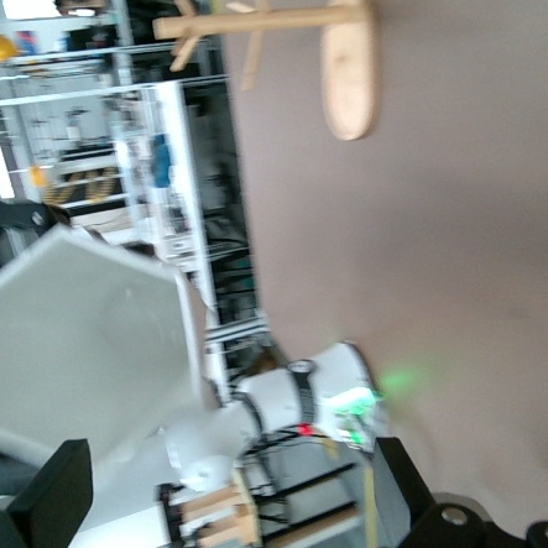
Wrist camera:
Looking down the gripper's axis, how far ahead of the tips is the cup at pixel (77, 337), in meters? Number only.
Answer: 0.103
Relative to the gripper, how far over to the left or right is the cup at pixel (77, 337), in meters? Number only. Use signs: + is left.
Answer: +0.092
